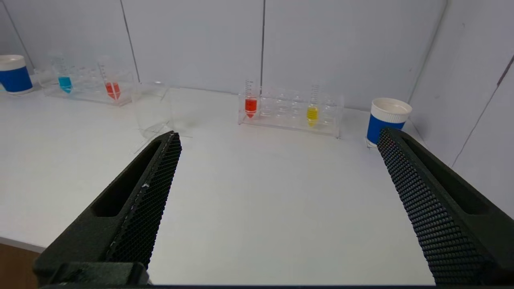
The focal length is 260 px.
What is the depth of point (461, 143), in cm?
45.4
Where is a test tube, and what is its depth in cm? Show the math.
Pixel: (58, 61)
Edges: (55, 54), (69, 93)
Apparent size = √((69 - 55)² + (93 - 54)²) = 41 px
Real size ≈ 10.2 cm
Depth = focal length · real size / apparent size = 260 · 10.2 / 41 = 64.7 cm
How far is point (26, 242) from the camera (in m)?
0.343
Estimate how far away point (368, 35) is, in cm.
62.5
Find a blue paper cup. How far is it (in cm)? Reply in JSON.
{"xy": [391, 110], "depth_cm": 53.9}
